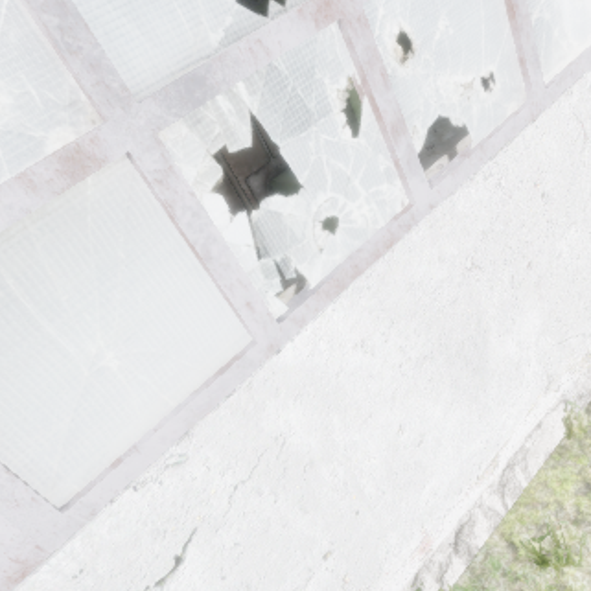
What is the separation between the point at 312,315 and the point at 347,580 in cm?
182

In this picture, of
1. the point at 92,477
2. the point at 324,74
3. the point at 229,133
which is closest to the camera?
the point at 92,477

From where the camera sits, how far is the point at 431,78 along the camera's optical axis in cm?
1316

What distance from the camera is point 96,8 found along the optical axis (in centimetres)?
2001

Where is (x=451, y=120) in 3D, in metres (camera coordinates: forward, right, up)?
(12.70, 3.41, 3.68)

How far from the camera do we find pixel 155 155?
272cm

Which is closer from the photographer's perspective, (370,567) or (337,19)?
(337,19)

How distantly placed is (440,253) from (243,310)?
1405mm

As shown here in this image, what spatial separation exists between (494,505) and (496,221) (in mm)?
2317

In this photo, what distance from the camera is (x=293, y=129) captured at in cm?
1061

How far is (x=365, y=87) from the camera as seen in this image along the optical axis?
3316mm

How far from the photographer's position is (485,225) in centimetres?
392

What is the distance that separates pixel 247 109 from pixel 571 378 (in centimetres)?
712

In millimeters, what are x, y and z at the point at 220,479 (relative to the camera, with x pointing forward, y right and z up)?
(3059, -374, -963)

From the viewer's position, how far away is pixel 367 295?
343 centimetres

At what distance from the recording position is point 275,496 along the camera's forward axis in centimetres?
327

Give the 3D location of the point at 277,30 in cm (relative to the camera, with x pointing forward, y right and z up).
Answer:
(295, -5, 121)

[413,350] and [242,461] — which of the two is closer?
[242,461]

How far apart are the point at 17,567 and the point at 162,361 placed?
7.25 m

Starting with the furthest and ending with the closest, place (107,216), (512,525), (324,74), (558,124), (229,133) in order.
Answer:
(107,216) > (324,74) > (229,133) > (512,525) > (558,124)

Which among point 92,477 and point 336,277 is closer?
point 92,477

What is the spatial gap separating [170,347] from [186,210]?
756 centimetres

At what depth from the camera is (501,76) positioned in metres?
13.6
